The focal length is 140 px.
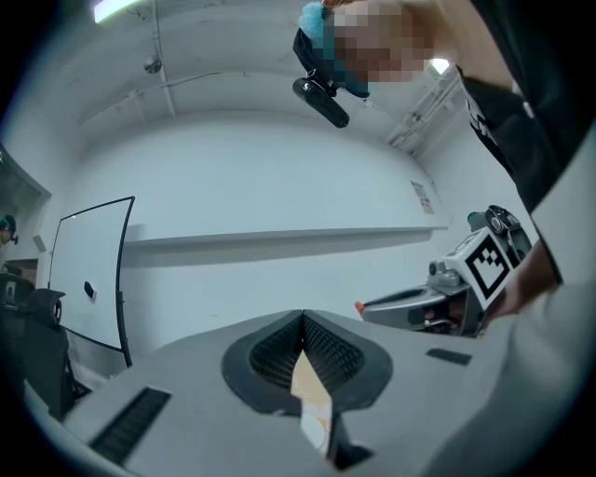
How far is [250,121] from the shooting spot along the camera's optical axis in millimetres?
1210

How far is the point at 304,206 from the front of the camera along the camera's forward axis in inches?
39.42

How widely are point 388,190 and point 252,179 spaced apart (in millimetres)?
1399

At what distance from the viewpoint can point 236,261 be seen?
90.4cm

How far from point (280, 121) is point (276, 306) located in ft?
6.048

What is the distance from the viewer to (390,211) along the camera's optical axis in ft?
4.099

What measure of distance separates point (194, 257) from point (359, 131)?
254.5 centimetres

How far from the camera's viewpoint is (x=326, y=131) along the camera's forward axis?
1.442 metres

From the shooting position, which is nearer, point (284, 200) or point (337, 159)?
point (284, 200)

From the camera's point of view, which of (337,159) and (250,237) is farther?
(337,159)

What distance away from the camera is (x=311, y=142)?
1.293 metres

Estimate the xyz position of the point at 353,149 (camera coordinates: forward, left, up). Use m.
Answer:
(1.451, -0.648, 1.073)

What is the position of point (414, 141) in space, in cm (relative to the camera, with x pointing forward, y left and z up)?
(176.7, -205.9, 174.8)

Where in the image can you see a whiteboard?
(91,269)

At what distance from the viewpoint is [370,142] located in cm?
166.2

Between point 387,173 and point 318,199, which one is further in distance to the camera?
point 387,173

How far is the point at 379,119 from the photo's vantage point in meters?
1.499

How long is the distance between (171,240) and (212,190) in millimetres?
444
